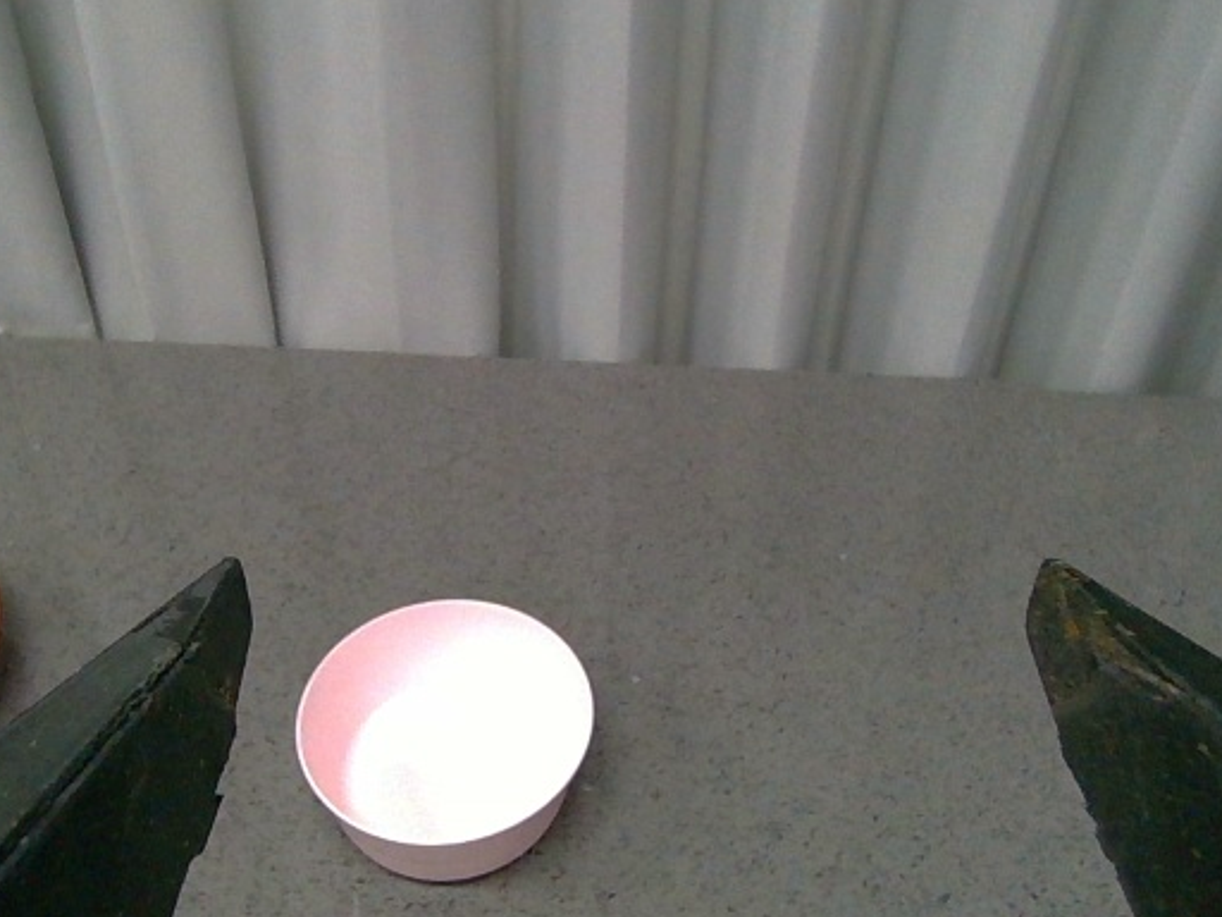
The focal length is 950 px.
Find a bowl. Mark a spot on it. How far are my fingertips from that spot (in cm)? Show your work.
Where the fingertips would meet: pixel (617, 583), depth ≈ 10.0 cm
Bowl: pixel (449, 739), depth ≈ 42.8 cm
Ahead = object depth - fingertip depth = 42.8 - 10.0 = 32.8 cm
Right of the fingertips ≈ -5.0 cm
Down from the fingertips ≈ 14.4 cm
Total distance = √(ahead² + right² + down²) = √(32.8² + (-5.0)² + 14.4²) = 36.2 cm
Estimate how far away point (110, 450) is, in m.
0.630
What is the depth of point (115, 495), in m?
0.589
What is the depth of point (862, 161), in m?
0.688
